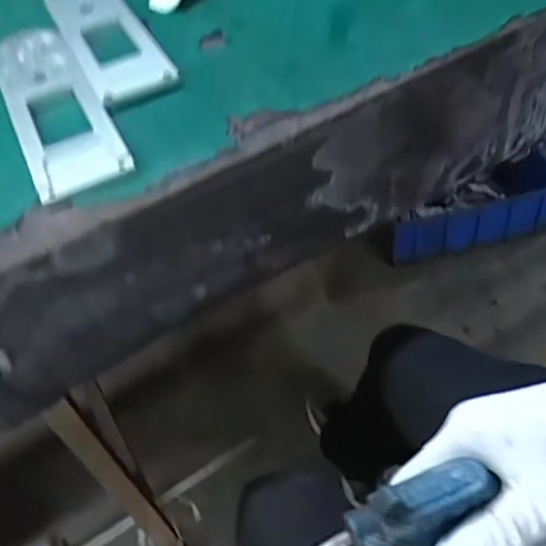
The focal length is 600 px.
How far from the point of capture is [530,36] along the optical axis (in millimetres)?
580

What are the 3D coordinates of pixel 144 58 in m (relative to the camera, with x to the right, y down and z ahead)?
(-0.121, -0.204, 0.579)

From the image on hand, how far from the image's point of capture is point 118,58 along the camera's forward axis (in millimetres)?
586

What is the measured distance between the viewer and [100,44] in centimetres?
61.1

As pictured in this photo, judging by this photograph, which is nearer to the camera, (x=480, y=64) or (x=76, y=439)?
(x=480, y=64)

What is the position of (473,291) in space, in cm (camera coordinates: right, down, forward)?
(42.4, 3.9, 126.0)

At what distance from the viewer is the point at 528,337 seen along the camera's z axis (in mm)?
1135

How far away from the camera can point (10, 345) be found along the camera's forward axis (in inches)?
19.98

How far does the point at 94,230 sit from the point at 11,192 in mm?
79

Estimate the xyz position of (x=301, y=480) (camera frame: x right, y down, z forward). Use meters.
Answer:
(0.030, 0.215, 0.619)

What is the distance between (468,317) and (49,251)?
991 millimetres

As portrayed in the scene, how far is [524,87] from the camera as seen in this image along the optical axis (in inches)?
24.19

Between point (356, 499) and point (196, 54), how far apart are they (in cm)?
73.8

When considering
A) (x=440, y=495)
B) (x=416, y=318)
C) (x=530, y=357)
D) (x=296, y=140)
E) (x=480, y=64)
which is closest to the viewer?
(x=440, y=495)

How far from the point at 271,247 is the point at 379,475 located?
523 millimetres

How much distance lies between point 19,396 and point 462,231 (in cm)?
98.3

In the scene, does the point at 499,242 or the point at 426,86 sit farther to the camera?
the point at 499,242

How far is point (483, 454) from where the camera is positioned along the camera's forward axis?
0.281 m

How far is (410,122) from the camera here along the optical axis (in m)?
0.583

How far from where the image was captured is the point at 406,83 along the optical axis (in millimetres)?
546

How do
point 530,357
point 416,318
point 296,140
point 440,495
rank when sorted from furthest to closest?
point 416,318, point 530,357, point 296,140, point 440,495

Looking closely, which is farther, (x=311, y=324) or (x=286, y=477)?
(x=311, y=324)

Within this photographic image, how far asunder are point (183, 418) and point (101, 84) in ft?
2.501
